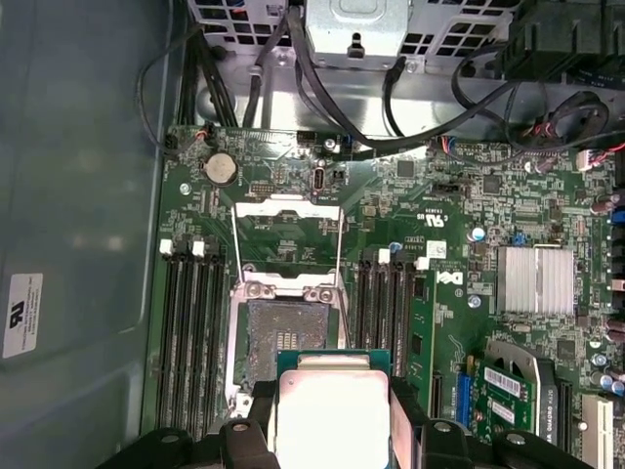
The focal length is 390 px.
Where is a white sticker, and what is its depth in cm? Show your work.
Position in the image: (24, 292)
Endpoints: (18, 353), (27, 274)
Size in pixels = sqrt((27 - 18)^2 + (353 - 274)^2) = 80 px
True size: about 2.9 cm
Distance = focal length * true size / size in pixels = 390 * 2.9 / 80 = 14.1 cm
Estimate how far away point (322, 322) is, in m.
0.248
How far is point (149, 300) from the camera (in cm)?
25.2
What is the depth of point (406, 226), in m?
0.257
